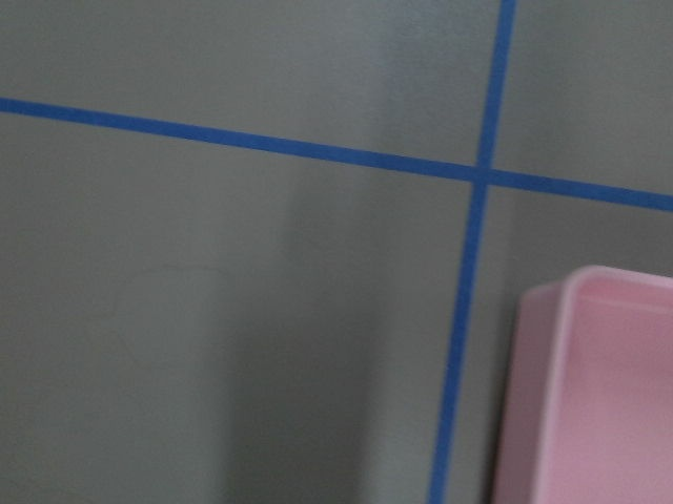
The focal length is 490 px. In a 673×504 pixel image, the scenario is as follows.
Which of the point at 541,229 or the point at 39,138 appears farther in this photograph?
the point at 39,138

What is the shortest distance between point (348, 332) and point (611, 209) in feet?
0.593

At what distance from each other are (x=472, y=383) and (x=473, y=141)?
0.154 meters

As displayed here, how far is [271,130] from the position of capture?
1.073 feet

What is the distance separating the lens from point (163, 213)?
0.332 meters

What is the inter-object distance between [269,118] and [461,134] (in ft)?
0.417

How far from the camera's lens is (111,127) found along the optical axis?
33.9cm

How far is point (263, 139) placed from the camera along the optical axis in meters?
0.327

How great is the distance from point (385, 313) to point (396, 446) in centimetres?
8.3

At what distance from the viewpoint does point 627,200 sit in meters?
0.300

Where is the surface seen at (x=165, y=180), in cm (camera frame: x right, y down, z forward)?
(-11.8, -4.8, 33.3)

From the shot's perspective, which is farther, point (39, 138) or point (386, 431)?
point (39, 138)

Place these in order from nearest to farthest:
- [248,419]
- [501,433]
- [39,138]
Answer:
[501,433]
[248,419]
[39,138]

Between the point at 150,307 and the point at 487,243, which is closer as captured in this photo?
the point at 487,243

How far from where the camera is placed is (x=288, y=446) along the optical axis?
1.022 ft

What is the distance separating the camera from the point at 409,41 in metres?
0.321

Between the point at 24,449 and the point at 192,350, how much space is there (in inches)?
5.42

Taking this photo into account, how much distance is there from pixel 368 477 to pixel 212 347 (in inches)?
5.11

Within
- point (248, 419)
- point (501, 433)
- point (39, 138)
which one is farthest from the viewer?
point (39, 138)

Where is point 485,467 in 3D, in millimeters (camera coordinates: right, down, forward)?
(90, 133, 298)

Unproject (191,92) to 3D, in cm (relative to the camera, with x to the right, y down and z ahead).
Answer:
(-10.0, -10.9, 33.5)

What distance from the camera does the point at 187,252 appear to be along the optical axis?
0.328 meters

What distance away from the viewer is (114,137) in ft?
1.110
